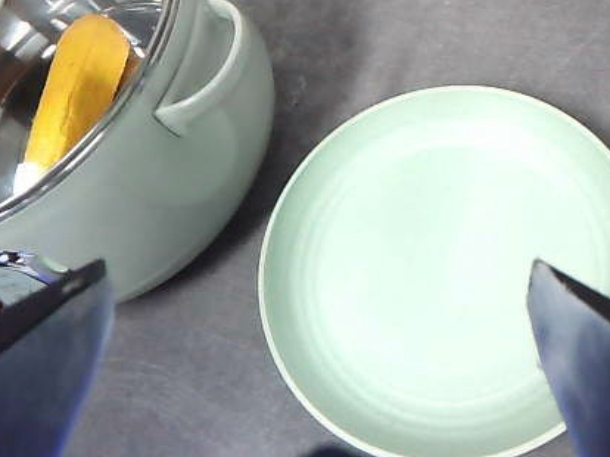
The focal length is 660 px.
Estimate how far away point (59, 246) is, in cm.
33.1
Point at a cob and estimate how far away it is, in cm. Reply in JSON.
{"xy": [78, 92], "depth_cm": 41.8}
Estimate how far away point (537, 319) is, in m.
0.13
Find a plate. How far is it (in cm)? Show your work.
Location: (457, 269)
Opposite edges: (336, 434), (561, 112)
Span in the image = √((561 − 336)² + (434 − 112)²) = 393 px
True span ≈ 19.7 cm
Distance = focal length × true span / span in the image = 660 × 19.7 / 393 = 33.1 cm
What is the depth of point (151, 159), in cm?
33.3
